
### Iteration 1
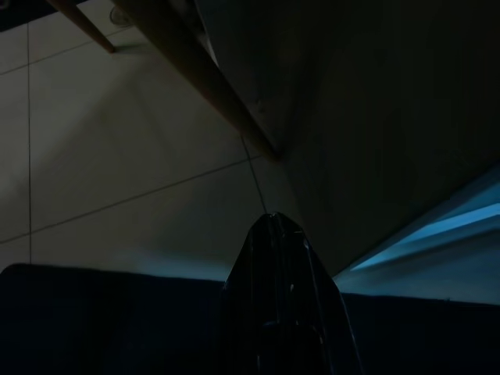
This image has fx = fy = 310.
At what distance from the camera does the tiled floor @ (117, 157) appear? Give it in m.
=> 0.839
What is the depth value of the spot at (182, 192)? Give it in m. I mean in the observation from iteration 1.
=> 0.785

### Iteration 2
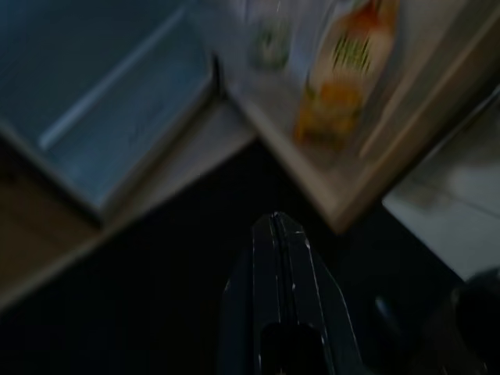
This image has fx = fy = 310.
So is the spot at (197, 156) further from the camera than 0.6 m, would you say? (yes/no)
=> yes
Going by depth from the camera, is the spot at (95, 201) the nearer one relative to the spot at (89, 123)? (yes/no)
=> no

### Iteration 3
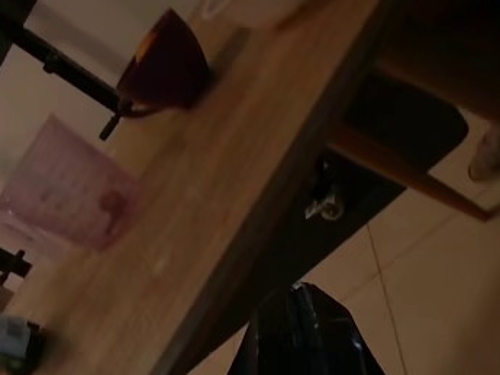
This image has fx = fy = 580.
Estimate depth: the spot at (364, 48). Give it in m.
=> 0.324
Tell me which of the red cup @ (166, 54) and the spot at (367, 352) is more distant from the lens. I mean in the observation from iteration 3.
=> red cup @ (166, 54)
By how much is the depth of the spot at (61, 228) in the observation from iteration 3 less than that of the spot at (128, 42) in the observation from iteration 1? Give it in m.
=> 0.453
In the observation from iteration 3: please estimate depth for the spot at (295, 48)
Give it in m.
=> 0.388
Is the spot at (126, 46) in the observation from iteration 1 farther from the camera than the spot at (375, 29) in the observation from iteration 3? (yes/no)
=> yes
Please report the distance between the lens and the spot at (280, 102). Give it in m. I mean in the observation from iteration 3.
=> 0.361
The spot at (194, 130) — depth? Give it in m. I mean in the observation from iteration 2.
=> 0.860
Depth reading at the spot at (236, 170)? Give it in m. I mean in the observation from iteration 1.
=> 0.778
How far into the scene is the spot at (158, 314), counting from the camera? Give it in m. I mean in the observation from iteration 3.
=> 0.342
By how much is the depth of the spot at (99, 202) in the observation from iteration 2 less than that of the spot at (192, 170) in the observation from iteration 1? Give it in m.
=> 0.111
